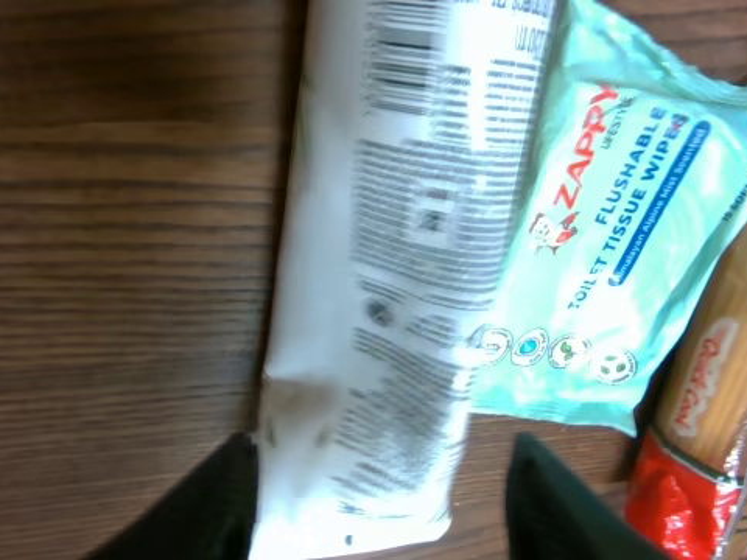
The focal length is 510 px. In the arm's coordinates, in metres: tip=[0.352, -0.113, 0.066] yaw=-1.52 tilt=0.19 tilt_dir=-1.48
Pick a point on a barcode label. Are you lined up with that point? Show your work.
Barcode label: pixel (408, 38)
Spot straight below the gripper: (338, 337)
Error right in the picture ≈ 0.013 m
Error up in the picture ≈ 0.071 m
Picture right, in the arm's axes = (cos(yaw), sin(yaw)) = (cos(-1.52), sin(-1.52)) = (0.051, -0.999)
Picture up, in the arm's axes = (-sin(yaw), cos(yaw)) = (0.999, 0.051)
Move = error right · picture right + error up · picture up = 0.013 · (0.051, -0.999) + 0.071 · (0.999, 0.051) = (0.072, -0.009) m
New position = tip + move = (0.352, -0.113) + (0.072, -0.009) = (0.424, -0.122) m
Distance to move = √(0.072² + (-0.009)²) = 0.073 m
Lined up (within 0.02 m)? 0.073 ≥ 0.02, so no
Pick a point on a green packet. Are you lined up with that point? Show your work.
Green packet: pixel (668, 142)
Spot straight below the gripper: (338, 337)
Error right in the picture ≈ 0.087 m
Error up in the picture ≈ 0.049 m
Picture right, in the arm's axes = (cos(yaw), sin(yaw)) = (cos(-1.52), sin(-1.52)) = (0.051, -0.999)
Picture up, in the arm's axes = (-sin(yaw), cos(yaw)) = (0.999, 0.051)
Move = error right · picture right + error up · picture up = 0.087 · (0.051, -0.999) + 0.049 · (0.999, 0.051) = (0.053, -0.084) m
New position = tip + move = (0.352, -0.113) + (0.053, -0.084) = (0.405, -0.197) m
Distance to move = √(0.053² + (-0.084)²) = 0.099 m
Lined up (within 0.02 m)? 0.099 ≥ 0.02, so no
